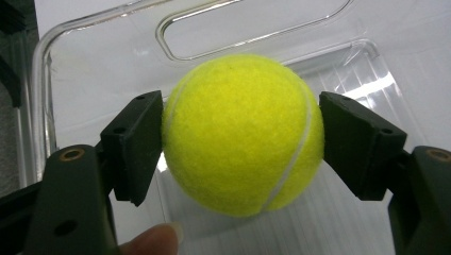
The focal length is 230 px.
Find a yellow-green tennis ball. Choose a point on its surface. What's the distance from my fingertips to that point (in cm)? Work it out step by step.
Where the fingertips would meet: at (235, 117), depth ≈ 10.8 cm
Yellow-green tennis ball: at (243, 130), depth ≈ 8.3 cm
Forward = object depth - fingertip depth = 8.3 - 10.8 = -2.5 cm
Right of the fingertips ≈ 0.2 cm
Down from the fingertips ≈ 0.6 cm
Distance = √(forward² + right² + down²) = √((-2.5)² + 0.2² + 0.6²) = 2.6 cm
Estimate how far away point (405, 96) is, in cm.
13.4
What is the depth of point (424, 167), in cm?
6.6
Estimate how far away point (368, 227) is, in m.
0.121
